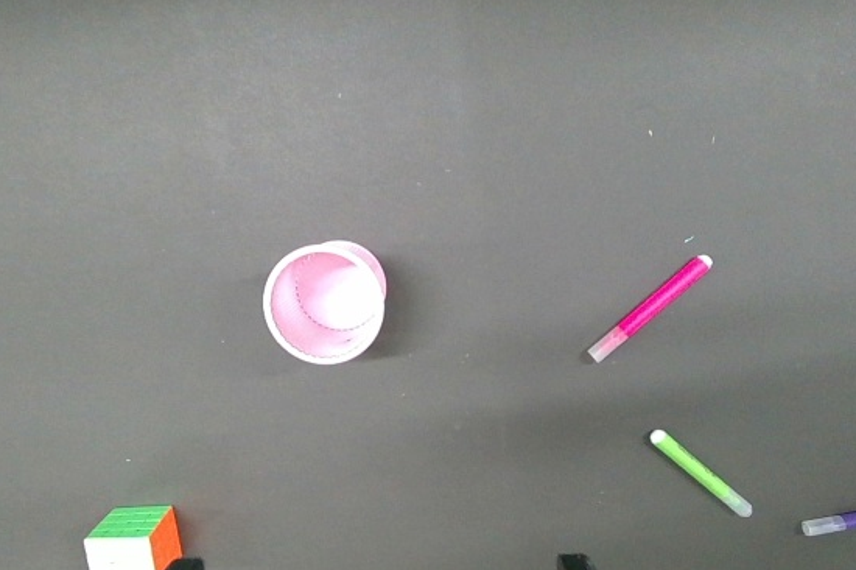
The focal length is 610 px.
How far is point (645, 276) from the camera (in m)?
0.544
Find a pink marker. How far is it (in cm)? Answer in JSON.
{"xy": [699, 267], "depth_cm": 53.4}
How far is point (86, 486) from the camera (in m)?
0.599
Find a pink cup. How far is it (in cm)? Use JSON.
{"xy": [326, 290], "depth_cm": 54.1}
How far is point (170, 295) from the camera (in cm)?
54.6
